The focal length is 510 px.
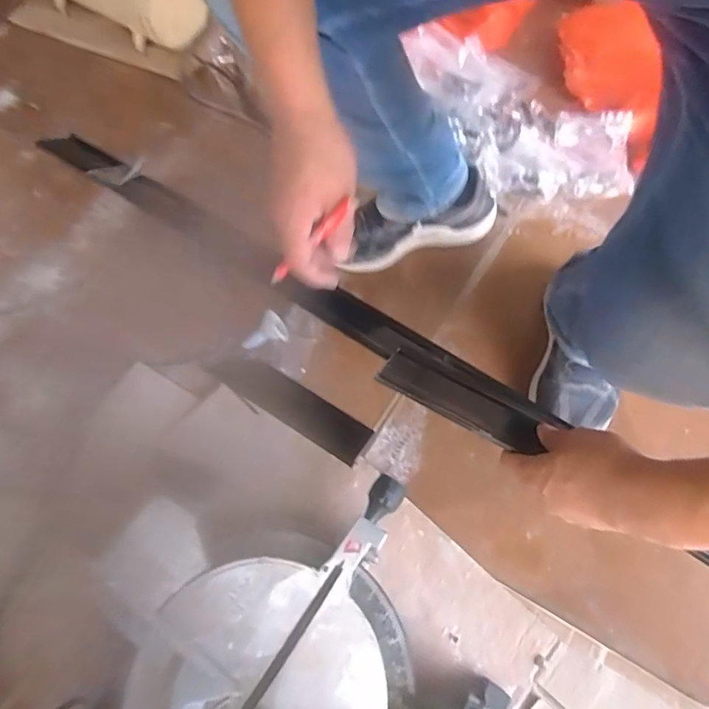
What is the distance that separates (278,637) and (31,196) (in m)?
0.847

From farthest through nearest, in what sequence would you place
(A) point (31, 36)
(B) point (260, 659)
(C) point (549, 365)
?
(A) point (31, 36)
(C) point (549, 365)
(B) point (260, 659)

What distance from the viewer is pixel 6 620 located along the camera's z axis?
61.0cm

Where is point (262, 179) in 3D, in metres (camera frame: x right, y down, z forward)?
(-0.166, -0.316, 0.928)

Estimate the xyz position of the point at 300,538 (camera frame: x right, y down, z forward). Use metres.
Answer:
(-0.068, 0.231, 0.647)

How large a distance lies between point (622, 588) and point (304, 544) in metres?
0.395

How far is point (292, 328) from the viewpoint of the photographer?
2.566ft

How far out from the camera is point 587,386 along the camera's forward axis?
0.678 m

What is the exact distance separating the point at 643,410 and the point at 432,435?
1.045ft

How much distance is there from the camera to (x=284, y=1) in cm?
37.4

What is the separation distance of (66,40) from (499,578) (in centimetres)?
135.6

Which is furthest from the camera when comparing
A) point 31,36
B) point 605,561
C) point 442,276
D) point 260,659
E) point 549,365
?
point 31,36

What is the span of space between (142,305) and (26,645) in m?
0.484

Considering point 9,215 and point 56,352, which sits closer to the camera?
point 56,352

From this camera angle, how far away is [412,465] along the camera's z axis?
69.8cm

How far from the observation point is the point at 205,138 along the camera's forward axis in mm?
987

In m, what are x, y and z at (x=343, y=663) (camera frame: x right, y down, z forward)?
(-0.012, 0.315, 0.523)

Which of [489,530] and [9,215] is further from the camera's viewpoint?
[9,215]

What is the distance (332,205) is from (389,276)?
415 mm

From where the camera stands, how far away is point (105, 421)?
73.2 cm

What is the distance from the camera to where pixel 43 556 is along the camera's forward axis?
25.28 inches

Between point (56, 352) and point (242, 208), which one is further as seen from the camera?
point (242, 208)

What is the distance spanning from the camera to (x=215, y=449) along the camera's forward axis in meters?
0.701
